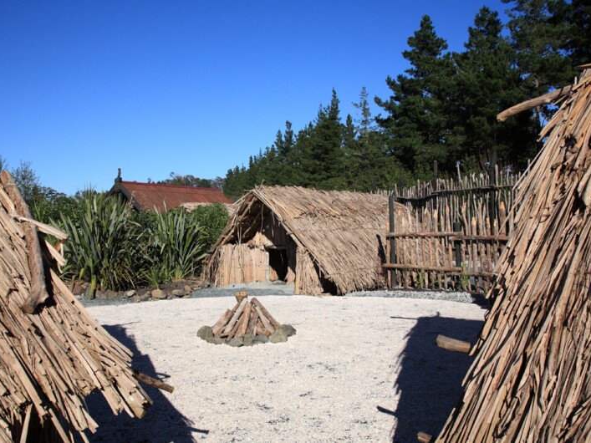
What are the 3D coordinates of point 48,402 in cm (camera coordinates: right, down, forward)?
(-116, 85, 251)

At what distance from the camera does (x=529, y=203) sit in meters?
3.30

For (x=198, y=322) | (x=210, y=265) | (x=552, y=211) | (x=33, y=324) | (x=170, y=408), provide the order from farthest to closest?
(x=210, y=265), (x=198, y=322), (x=170, y=408), (x=552, y=211), (x=33, y=324)

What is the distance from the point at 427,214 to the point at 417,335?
15.0 ft

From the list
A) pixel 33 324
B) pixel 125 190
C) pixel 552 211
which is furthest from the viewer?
pixel 125 190

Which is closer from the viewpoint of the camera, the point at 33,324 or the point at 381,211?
the point at 33,324

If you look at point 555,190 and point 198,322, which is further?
point 198,322

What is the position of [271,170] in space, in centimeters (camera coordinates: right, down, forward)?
(-246, -512, 5427)

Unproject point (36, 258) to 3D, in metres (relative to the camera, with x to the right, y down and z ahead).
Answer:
(-1.33, 0.19, 2.72)

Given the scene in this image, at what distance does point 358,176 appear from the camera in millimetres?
40806

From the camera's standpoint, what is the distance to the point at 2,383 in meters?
2.22

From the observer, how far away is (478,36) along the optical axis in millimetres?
28745

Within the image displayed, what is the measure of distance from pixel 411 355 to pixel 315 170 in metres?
37.0

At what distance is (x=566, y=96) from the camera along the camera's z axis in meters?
3.67

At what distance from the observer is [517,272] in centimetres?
308

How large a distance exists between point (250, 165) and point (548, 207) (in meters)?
67.8

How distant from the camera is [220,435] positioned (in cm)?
449

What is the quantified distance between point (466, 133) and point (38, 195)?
1932 cm

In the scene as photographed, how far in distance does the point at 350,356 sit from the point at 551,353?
4.43 meters

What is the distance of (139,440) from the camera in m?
4.40

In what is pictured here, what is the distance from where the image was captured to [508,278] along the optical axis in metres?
3.09

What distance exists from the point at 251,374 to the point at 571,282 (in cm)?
424

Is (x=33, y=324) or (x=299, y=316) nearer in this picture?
(x=33, y=324)
